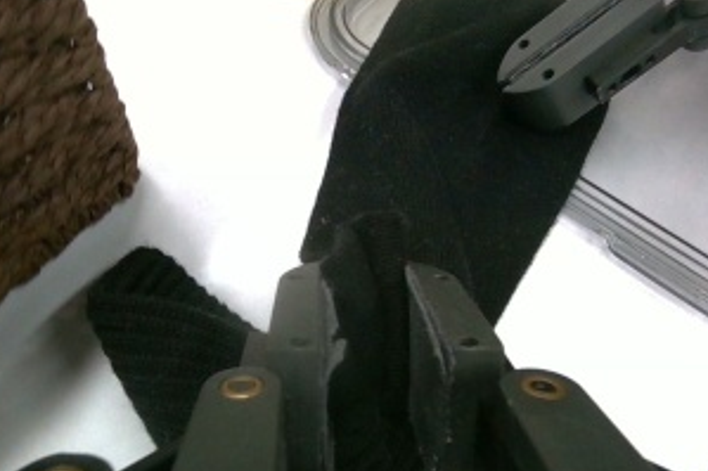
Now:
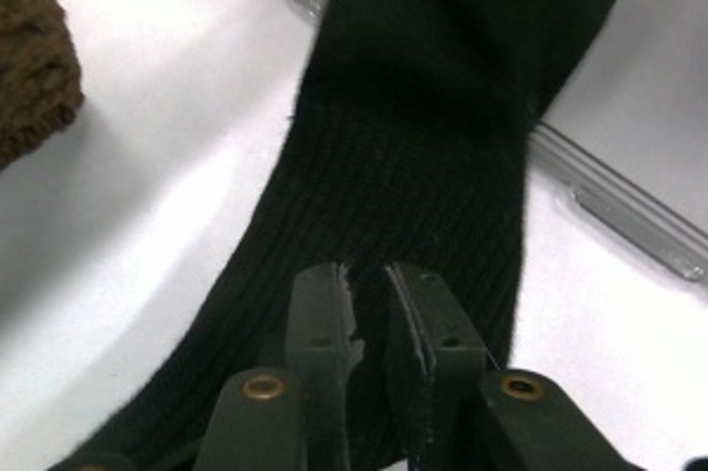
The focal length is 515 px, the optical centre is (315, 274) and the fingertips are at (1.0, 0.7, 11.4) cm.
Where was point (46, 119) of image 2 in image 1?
[108, 196]
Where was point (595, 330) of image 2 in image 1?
[627, 365]
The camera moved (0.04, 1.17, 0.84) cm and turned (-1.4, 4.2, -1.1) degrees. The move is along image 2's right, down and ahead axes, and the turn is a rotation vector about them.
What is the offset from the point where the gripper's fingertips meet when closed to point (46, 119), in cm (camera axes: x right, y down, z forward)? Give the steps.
Match in image 1: (108, 196)
Lens distortion: small
Without the rotation = (108, 196) rotated by (1.4, -4.2, 1.1) degrees = (63, 176)
Parallax in y = 176 - 119 = 57 px
Pixels from centre = 176 - 274 = -98 px
Depth = (focal length · move down - pixels from centre · move ahead) / parallax = (515 · 1.17 - (-98) · 0.84) / 57 = (602.55 - (-82.32)) / 57 = 684.87 / 57 = 12.0 cm
Right of the camera = (x - centre x) · depth / focal length = (46 - 315) · 12.0 / 515 = -6.3 cm
Down from the camera = (y - centre y) · depth / focal length = (119 - 274) · 12.0 / 515 = -3.6 cm
From the fingertips = (right, down, depth) - fingertips = (-6.3, -3.6, 12.0) - (1.0, 0.7, 11.4) = (-7.3, -4.3, 0.6) cm
Is that point where the fingertips would close? no
